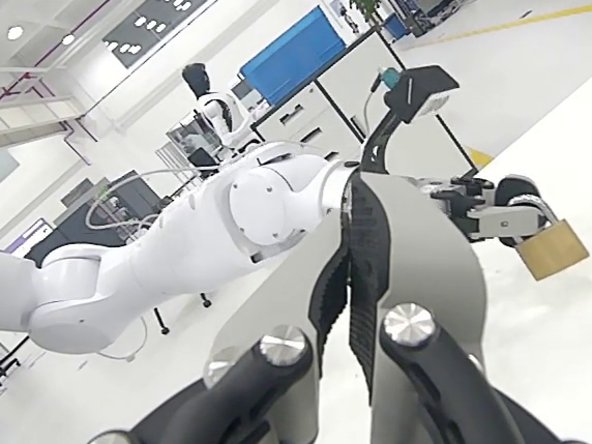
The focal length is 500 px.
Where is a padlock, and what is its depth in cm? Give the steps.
Position in the image: (554, 250)
Opposite edges: (525, 263), (578, 237)
Size in the image = sqrt((578 - 525)^2 + (263 - 237)^2) = 59 px
Real size: about 4.2 cm
Depth = focal length * real size / size in the image = 500 * 4.2 / 59 = 35.6 cm
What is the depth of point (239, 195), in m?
0.486
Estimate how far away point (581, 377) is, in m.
0.343
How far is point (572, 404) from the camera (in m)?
0.332
